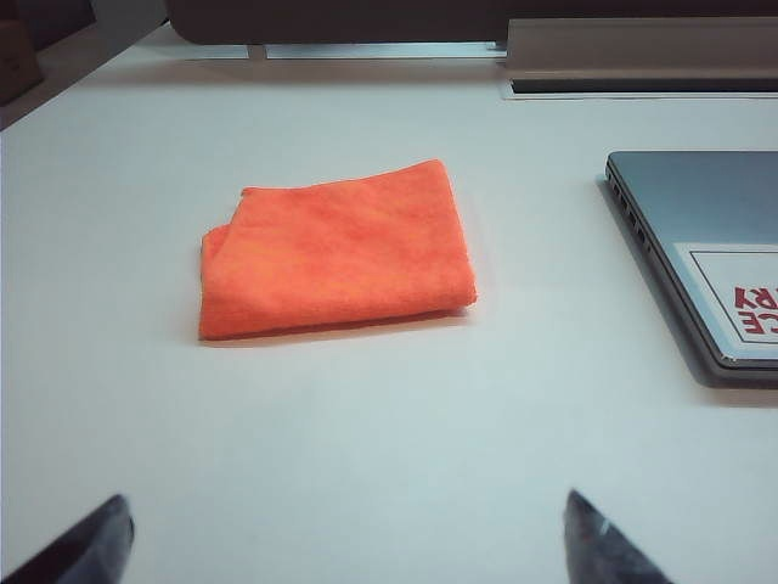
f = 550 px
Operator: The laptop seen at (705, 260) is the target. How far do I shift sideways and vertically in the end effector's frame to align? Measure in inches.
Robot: 7.2 to the right, then 2.3 down
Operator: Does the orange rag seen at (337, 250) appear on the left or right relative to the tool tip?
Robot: left
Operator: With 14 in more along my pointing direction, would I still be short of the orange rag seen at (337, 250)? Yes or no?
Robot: no
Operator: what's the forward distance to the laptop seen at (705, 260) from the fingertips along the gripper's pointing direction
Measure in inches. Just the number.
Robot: 8.8
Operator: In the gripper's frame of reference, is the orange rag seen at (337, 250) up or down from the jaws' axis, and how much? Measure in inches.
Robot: 2.6 down
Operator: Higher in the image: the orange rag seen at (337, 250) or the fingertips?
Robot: the orange rag seen at (337, 250)
